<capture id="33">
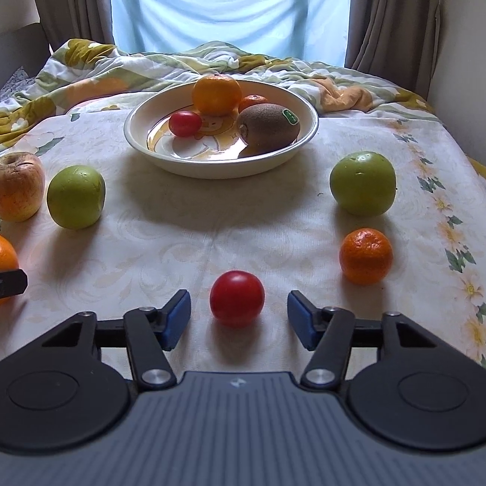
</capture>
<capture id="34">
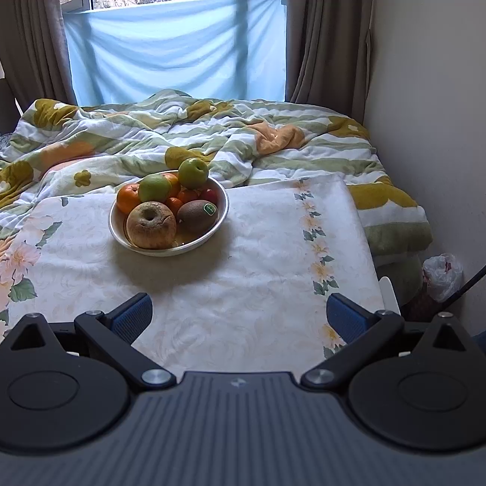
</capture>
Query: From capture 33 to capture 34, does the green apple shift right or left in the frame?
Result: left
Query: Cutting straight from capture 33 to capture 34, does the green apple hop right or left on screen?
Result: left
